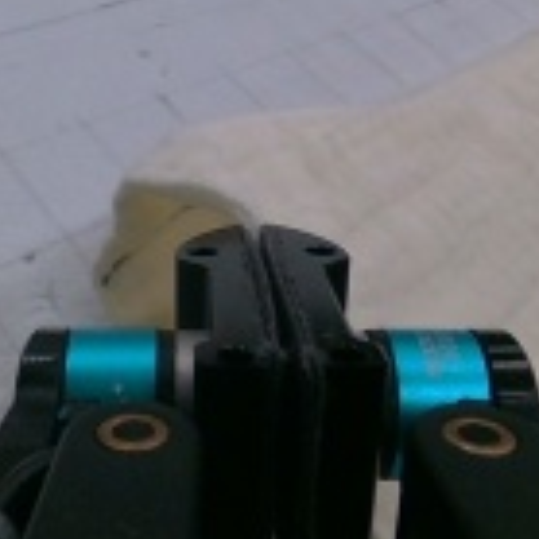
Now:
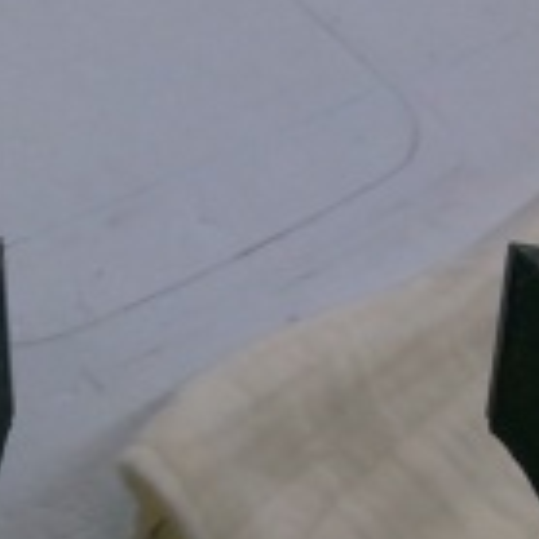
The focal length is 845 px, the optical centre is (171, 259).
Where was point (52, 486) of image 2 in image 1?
out of view
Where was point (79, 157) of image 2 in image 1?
out of view
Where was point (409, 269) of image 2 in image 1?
[257, 27]
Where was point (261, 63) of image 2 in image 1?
out of view
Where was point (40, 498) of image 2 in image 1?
out of view
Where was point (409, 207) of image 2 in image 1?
out of view
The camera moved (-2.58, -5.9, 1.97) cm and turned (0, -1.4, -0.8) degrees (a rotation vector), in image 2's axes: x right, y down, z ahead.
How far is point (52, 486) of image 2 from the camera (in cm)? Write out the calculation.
Match in image 1: out of view, so can't triangulate
Depth by eye ≈ 14.1 cm
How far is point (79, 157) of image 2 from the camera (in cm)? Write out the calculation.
Match in image 1: out of view, so can't triangulate
Depth by eye ≈ 19.0 cm
